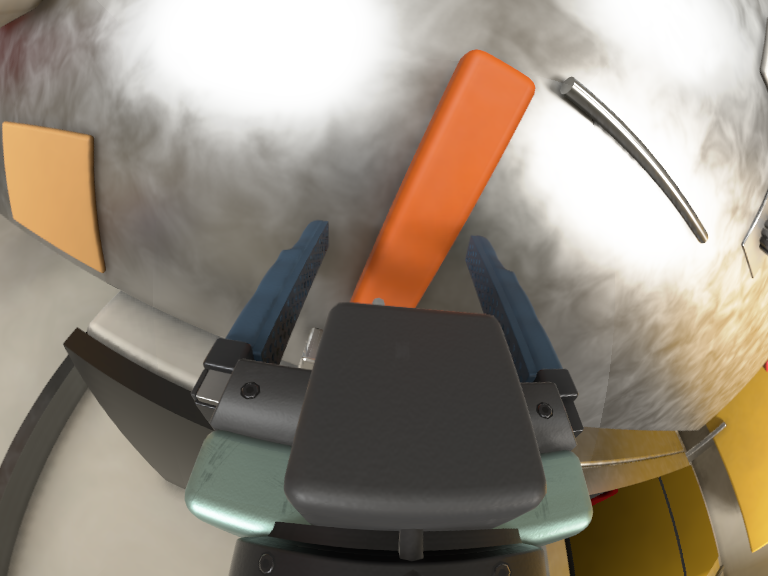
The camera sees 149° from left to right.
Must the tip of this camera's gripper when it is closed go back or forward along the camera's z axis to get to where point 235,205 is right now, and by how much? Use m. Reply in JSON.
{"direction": "forward", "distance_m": 0.040}

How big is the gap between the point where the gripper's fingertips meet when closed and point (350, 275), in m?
0.084

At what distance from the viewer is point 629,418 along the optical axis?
40.3 centimetres

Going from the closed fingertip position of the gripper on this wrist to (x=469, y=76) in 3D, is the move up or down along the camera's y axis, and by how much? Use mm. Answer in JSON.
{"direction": "up", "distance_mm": 80}

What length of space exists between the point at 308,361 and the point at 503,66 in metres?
0.241

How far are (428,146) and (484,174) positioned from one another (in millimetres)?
35

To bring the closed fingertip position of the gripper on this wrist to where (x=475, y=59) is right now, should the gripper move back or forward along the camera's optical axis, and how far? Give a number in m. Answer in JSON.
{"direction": "back", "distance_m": 0.053}

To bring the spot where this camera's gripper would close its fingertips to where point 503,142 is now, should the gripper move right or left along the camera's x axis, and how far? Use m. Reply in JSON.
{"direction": "right", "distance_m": 0.057}

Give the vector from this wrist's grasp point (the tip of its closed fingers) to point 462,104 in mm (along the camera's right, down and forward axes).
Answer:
(32, -67, -39)

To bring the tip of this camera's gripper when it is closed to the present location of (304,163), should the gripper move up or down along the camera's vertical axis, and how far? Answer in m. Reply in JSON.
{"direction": "up", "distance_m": 0.059}

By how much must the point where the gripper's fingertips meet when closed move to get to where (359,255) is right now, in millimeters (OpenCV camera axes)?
(-28, 2, 62)

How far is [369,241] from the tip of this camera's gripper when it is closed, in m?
0.059

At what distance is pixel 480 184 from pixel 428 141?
38 mm

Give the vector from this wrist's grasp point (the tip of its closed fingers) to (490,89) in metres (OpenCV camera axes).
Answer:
(0.047, -0.075, -0.045)

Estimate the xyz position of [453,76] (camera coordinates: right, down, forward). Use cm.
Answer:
(3.8, -11.6, 12.9)

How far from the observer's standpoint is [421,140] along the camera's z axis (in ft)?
0.521

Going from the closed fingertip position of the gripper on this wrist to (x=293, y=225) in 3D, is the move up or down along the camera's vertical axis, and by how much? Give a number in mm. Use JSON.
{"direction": "up", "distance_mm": 21}

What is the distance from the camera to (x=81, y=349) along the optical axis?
0.633 feet

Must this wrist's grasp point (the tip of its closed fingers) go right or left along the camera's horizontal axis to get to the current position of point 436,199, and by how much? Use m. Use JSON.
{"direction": "right", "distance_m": 0.021}

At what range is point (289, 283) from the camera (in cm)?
10.9
